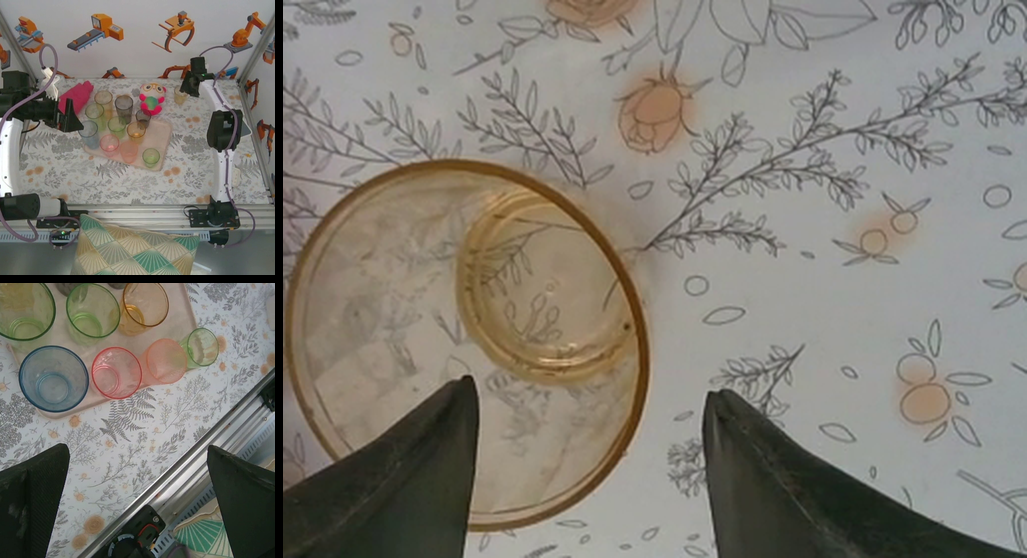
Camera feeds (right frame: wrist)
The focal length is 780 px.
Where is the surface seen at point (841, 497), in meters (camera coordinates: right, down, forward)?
(0.022, 0.026, 0.092)

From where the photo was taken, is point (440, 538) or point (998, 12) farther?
point (998, 12)

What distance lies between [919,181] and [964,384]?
5.6cm

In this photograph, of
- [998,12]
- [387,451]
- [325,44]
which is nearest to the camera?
[387,451]

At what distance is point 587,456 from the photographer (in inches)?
8.90

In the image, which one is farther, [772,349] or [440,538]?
[772,349]

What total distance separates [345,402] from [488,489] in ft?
0.165

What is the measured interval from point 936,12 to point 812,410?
0.107 metres

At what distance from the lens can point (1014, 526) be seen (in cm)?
21.8

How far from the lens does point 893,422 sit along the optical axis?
217 millimetres

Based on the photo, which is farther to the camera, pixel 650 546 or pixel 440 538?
pixel 650 546

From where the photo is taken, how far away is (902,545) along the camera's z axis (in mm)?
76

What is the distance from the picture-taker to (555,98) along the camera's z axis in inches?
8.38

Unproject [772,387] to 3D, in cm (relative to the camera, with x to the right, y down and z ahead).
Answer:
(3.2, 3.1, 21.9)

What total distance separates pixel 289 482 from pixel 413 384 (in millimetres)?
60

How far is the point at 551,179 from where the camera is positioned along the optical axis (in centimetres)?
21.7

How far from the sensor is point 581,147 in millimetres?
214

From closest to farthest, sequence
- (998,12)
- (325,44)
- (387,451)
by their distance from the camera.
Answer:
1. (387,451)
2. (998,12)
3. (325,44)

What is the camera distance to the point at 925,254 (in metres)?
0.209

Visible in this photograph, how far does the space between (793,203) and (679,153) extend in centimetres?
3.3

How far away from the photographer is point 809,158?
20.8cm

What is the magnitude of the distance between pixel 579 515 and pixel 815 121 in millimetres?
132

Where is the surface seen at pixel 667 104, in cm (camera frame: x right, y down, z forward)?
(0.3, -4.6, 21.0)
